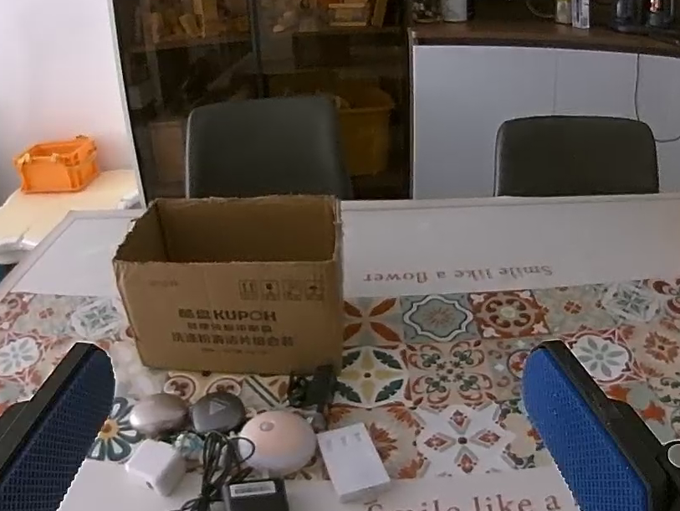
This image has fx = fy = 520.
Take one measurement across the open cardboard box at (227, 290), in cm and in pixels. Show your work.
Actual size ≈ 20.3 cm
Edges: (226, 198), (229, 371)
Size in pixels = √((229 - 226)² + (371 - 198)²) = 173 px
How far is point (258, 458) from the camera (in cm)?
41.7
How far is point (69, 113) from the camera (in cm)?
185.2
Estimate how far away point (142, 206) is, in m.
1.60
